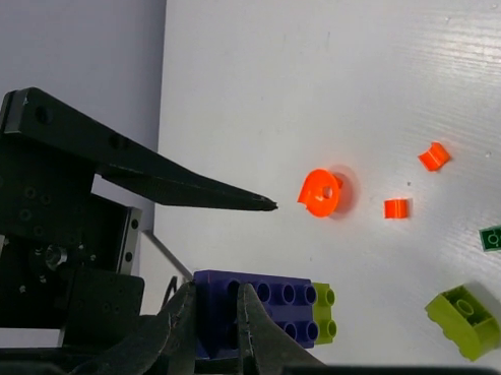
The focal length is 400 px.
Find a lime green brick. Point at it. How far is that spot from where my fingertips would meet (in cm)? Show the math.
Where the fingertips would meet: pixel (218, 290), depth ~ 14.9 cm
Lime green brick: pixel (466, 323), depth ~ 27.4 cm
Forward = object depth - fingertip depth = 27.4 - 14.9 = 12.5 cm
Right of the fingertips ~ 16.7 cm
Down from the fingertips ~ 3.9 cm
Total distance = sqrt(forward**2 + right**2 + down**2) = sqrt(12.5**2 + 16.7**2 + 3.9**2) = 21.2 cm
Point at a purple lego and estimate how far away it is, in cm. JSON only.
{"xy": [289, 298], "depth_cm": 17.2}
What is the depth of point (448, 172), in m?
0.299
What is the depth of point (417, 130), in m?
0.315
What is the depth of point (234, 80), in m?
0.507
